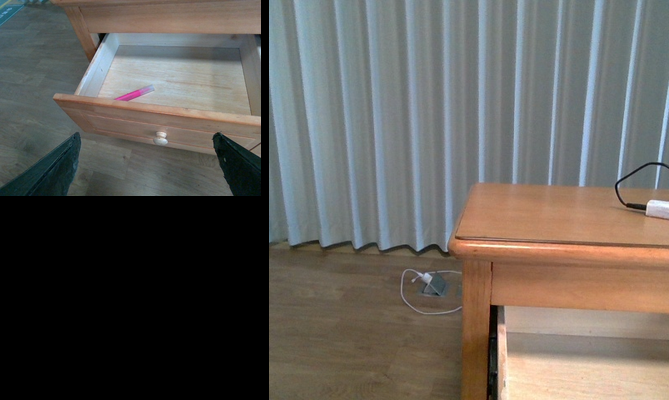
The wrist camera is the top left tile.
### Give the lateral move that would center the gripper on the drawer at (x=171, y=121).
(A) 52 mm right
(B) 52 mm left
A

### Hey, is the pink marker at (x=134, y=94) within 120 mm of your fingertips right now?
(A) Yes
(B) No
B

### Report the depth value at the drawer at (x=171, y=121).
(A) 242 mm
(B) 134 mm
A

